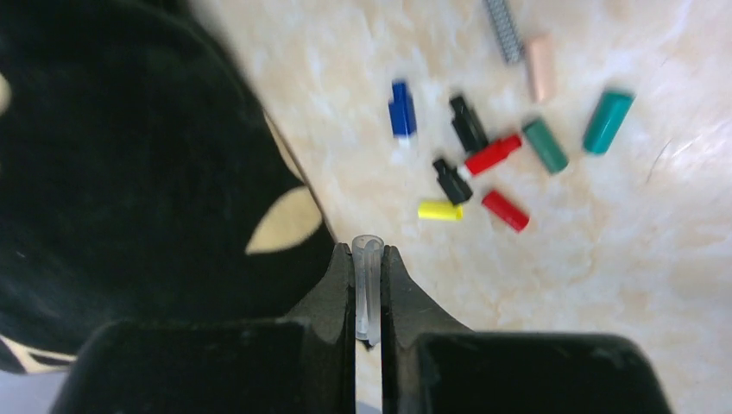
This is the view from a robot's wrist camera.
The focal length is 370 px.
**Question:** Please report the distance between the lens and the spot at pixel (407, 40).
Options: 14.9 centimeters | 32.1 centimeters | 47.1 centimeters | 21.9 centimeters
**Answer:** 21.9 centimeters

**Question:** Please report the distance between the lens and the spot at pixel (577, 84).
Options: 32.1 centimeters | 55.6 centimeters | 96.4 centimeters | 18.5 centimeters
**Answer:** 18.5 centimeters

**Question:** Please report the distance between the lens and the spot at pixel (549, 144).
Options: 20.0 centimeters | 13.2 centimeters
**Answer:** 20.0 centimeters

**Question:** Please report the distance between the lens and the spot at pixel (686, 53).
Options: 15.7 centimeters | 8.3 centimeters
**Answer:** 15.7 centimeters

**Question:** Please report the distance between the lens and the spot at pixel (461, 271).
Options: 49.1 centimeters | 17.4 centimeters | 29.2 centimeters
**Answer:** 29.2 centimeters

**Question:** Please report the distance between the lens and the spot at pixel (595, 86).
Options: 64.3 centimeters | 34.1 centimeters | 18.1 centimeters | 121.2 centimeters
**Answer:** 18.1 centimeters

